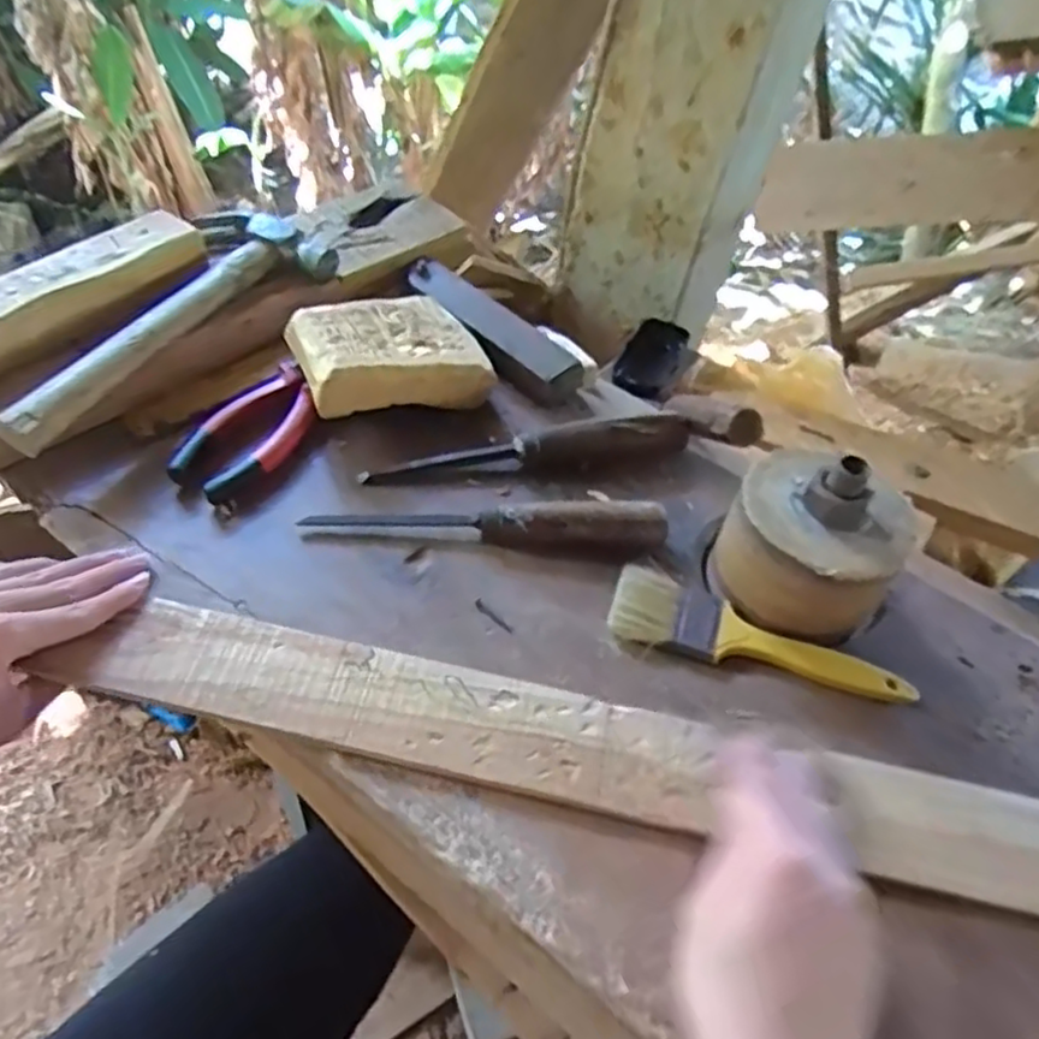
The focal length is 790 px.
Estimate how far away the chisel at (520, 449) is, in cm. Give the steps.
Edges: (361, 474), (691, 431)
Physical size across the view ~ 23.7 cm
Apparent size = sqrt((691 - 361)**2 + (474 - 431)**2) = 333 px
Depth = focal length * physical size / apparent size = 790 * 23.7 / 333 = 56.2 cm
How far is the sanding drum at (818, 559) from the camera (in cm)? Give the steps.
Edges: (863, 458), (755, 624)
Physical size across the view ~ 12.1 cm
Apparent size = sqrt((863 - 755)**2 + (624 - 458)**2) = 198 px
Depth = focal length * physical size / apparent size = 790 * 12.1 / 198 = 48.3 cm
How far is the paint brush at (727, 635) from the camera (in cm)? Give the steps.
Edges: (610, 610), (918, 691)
Physical size across the view ~ 19.5 cm
Apparent size = sqrt((918 - 610)**2 + (691 - 610)**2) = 318 px
Depth = focal length * physical size / apparent size = 790 * 19.5 / 318 = 48.4 cm
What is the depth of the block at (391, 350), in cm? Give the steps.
Edges: (297, 363), (482, 348)
Physical size across the view ~ 14.1 cm
Apparent size = sqrt((482 - 297)**2 + (363 - 348)**2) = 186 px
Depth = focal length * physical size / apparent size = 790 * 14.1 / 186 = 59.9 cm
